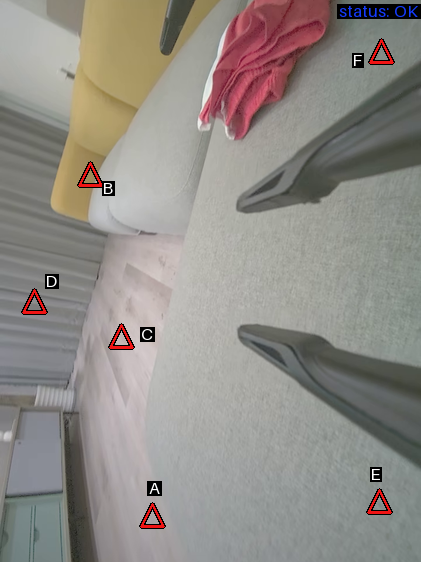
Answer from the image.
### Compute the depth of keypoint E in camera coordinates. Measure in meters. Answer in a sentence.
The estimated depth of keypoint E from the camera is 0.15 metres.

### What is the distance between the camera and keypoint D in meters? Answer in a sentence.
The estimated depth of keypoint D from the camera is 3.40 metres.

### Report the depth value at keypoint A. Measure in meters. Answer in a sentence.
The distance from the camera to keypoint A is 1.12 metres.

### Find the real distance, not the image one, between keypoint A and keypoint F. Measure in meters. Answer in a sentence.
In the real scene, keypoint A and keypoint F are separated by 1.47 metres, point to point.

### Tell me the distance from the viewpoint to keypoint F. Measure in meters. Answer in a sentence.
Along the camera's viewing axis, keypoint F is 0.19 metres out.

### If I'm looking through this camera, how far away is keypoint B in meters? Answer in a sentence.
Relative to the camera, keypoint B sits at a depth of 2.61 metres.

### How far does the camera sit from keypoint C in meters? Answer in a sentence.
Keypoint C sits 2.05 metres from the camera.

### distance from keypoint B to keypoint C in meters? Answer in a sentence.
Measured point to point, keypoint B and keypoint C are 1.54 metres apart.

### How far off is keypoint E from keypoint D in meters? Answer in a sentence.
Keypoint E lies at a distance from keypoint D of about 3.90 metres.

